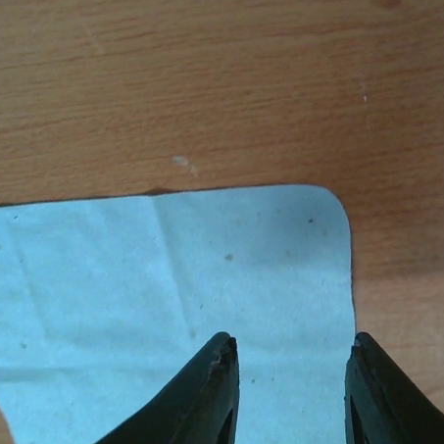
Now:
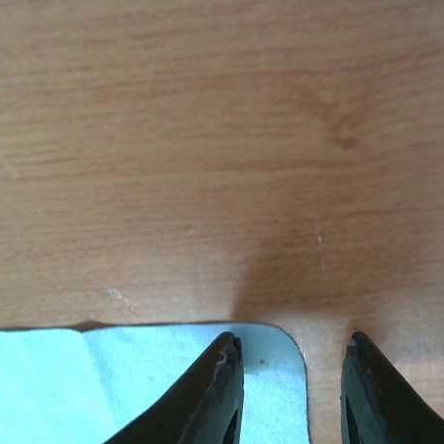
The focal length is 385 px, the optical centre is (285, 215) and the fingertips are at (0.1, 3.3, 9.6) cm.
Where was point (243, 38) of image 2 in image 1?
out of view
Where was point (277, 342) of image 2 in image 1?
[325, 203]
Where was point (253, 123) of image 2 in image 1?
out of view
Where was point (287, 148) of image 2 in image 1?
[336, 12]
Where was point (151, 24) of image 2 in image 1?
out of view
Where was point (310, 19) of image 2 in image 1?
out of view
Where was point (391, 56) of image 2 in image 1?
out of view
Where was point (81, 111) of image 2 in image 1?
out of view
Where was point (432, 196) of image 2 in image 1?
out of view
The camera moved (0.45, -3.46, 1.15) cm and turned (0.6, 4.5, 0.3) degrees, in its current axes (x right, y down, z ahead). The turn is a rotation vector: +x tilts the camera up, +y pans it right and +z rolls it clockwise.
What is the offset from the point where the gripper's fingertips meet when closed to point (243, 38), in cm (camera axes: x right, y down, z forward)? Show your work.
Match in image 1: out of view, so can't triangulate
Depth ≈ 7.8 cm
Right of the camera = (x - centre x) × depth / focal length = (243 - 285) × 7.8 / 385 = -0.9 cm
Down from the camera = (y - centre y) × depth / focal length = (38 - 215) × 7.8 / 385 = -3.6 cm
Offset = (right, down, depth) - fingertips = (-0.9, -3.6, 7.8) - (0.1, 3.3, 9.6) = (-1.0, -6.9, -1.8) cm
Between the fingers? no
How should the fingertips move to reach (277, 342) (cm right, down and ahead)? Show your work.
Match in image 1: (325, 203)
Lens distortion: small
With the camera's turn undone = (325, 203) rotated by (-0.6, -4.5, -0.3) degrees = (295, 207)
Shift in y = 207 - 342 = -135 px
Pixels from centre = 207 - 215 = -8 px
Depth = (focal length × move down - pixels from centre × move ahead) / shift = (385 × (-3.46) - (-8) × 1.15) / (-135) = (-1332.1 - (-9.2)) / (-135) = -1322.9 / (-135) = 9.8 cm
Right of the camera = (x - centre x) × depth / focal length = (277 - 285) × 9.8 / 385 = -0.2 cm
Down from the camera = (y - centre y) × depth / focal length = (342 - 215) × 9.8 / 385 = 3.2 cm
Offset = (right, down, depth) - fingertips = (-0.2, 3.2, 9.8) - (0.1, 3.3, 9.6) = (-0.3, -0.1, 0.2) cm
Between the fingers? yes
